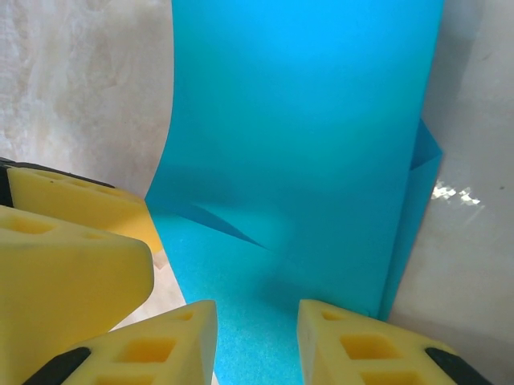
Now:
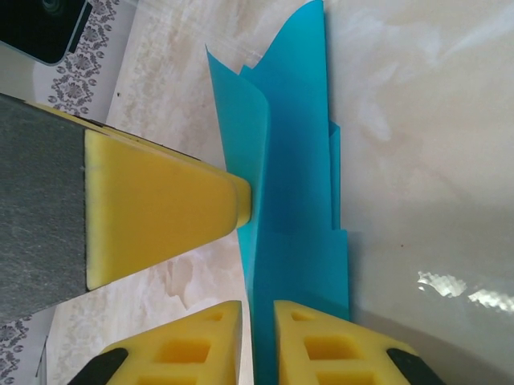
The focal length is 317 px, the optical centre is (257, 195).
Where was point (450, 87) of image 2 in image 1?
out of view
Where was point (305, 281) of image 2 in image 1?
[351, 238]
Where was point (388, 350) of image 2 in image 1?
on the gripper
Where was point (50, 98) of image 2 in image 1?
out of view
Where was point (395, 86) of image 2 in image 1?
out of view
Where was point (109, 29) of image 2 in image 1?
out of view
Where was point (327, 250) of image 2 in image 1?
[379, 197]
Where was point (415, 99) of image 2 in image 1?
out of view
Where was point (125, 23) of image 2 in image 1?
out of view
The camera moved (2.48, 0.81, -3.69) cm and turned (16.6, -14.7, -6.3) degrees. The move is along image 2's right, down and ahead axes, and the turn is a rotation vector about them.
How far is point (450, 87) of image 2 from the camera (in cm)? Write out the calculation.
Same point in image 1: out of view, so can't triangulate
Depth ≈ 8.3 cm
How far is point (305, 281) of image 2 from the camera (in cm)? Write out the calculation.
Same point in image 1: (351, 238)
Lens distortion: small
Without the rotation = (351, 238) rotated by (-16.6, 14.7, 6.3) degrees = (452, 369)
Shift in x = 452 - 305 = 147 px
Pixels from centre = 452 - 257 = 195 px
Depth = (focal length * move right - pixels from centre * move ahead) / shift = (317 * 2.48 - 195 * (-3.69)) / 147 = (786.16 - (-719.55)) / 147 = 1505.71 / 147 = 10.2 cm
